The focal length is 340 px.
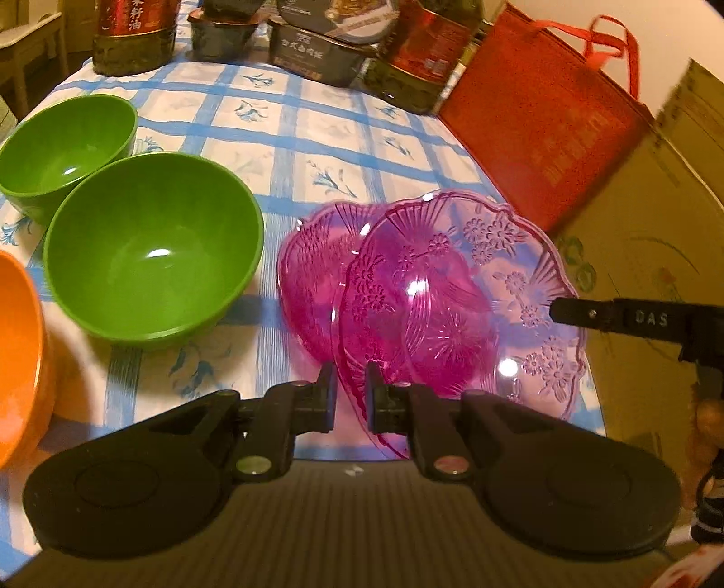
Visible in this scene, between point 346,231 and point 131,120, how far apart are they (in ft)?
0.754

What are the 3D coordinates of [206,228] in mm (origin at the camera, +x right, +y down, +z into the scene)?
(-111, -44, 236)

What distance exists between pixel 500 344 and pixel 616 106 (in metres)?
0.380

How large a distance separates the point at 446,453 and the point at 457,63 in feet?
2.134

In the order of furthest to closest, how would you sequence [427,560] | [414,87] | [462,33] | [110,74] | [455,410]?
[414,87], [462,33], [110,74], [455,410], [427,560]

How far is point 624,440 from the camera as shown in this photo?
28.6 cm

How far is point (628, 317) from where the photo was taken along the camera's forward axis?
0.131 m

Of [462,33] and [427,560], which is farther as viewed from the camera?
[462,33]

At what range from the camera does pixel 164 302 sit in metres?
0.221

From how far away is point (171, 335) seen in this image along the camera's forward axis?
152mm

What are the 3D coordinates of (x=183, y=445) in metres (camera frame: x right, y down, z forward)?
(-0.038, 0.035, 0.062)

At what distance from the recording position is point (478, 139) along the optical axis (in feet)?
1.737

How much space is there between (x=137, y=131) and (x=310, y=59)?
0.319 meters

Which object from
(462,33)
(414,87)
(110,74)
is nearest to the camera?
(110,74)

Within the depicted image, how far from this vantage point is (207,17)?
384mm

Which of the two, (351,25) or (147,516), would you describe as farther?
(351,25)

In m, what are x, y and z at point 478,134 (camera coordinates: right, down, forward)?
(0.222, -0.270, 0.528)

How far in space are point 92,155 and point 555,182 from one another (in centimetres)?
58.9

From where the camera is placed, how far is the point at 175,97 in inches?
14.67

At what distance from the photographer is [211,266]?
0.777 ft

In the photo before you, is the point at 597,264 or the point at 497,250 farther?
the point at 597,264

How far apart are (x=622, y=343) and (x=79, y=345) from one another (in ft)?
1.851

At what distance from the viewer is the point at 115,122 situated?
23.7 cm
